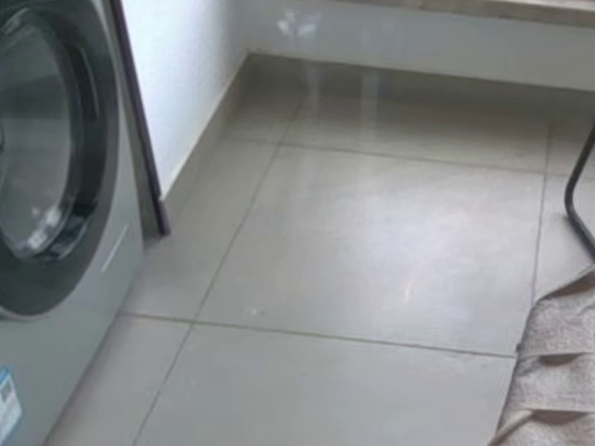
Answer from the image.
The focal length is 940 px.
1. Find the distance between the point at (483, 310) and the camera. Report lengths in feet. Tell me briefly.
Around 5.1ft.
2. Find the distance between the point at (405, 126) and the camera. Report lengths in feet. Tell me briefly.
Around 6.3ft.
3. Find the distance between the point at (294, 40) and the camera. Report lengths in feet. Tell me briefly.
Around 6.7ft.
4. Find the distance between the point at (265, 223) and the camera. Report lengths in feet. Tell me briefly.
Around 5.7ft.
5. Find the distance between the point at (513, 35) and the camera. Report lengths in feet. Tell me briefly.
Around 6.2ft.
